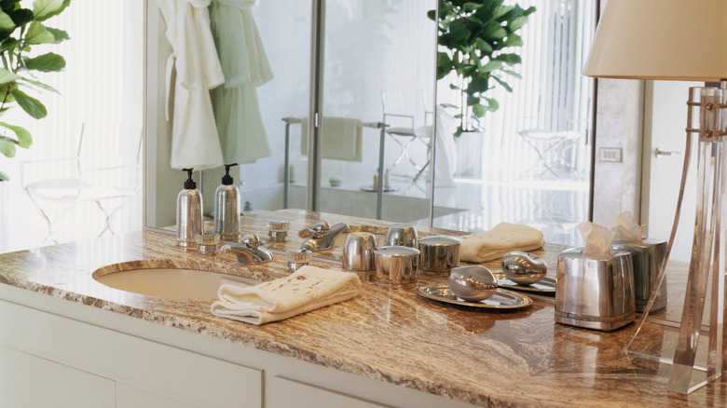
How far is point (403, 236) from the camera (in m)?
1.838
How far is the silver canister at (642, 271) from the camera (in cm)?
144.1
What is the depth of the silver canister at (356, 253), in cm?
175.1
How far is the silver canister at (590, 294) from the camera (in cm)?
132.6
